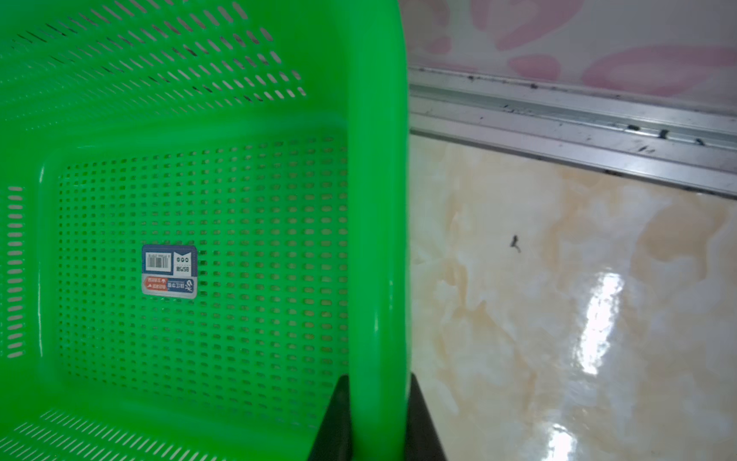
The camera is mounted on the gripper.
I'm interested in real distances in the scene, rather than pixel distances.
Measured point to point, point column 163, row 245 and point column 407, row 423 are 21.8 centimeters apart.
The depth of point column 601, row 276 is 14.3 centimeters.
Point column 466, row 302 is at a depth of 16.1 centimeters.
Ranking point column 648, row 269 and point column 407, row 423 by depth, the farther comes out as point column 648, row 269.
